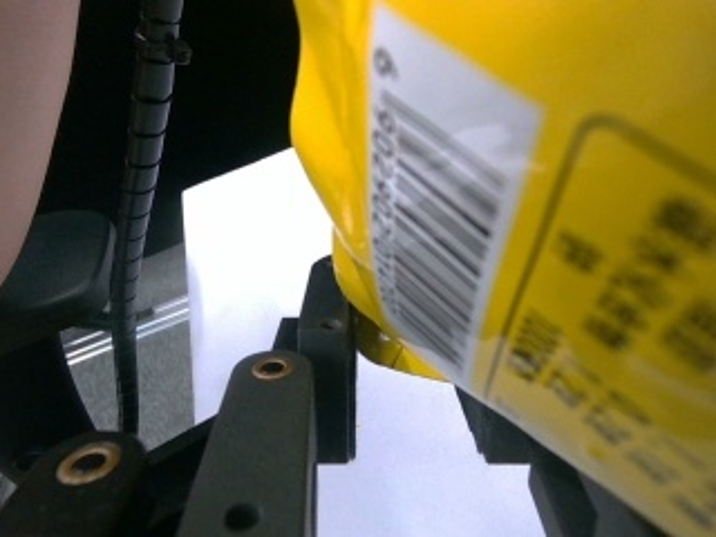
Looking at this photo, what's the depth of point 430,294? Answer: 7.3 cm
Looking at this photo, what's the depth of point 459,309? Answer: 6.8 cm
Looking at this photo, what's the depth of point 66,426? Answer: 32.6 cm
